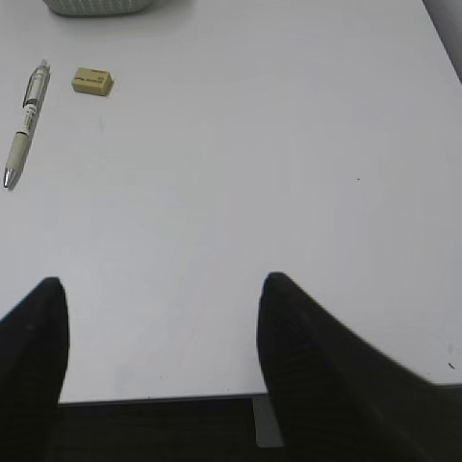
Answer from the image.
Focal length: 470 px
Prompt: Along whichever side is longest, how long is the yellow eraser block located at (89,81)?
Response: I make the yellow eraser block located at (89,81) about 3.5 centimetres.

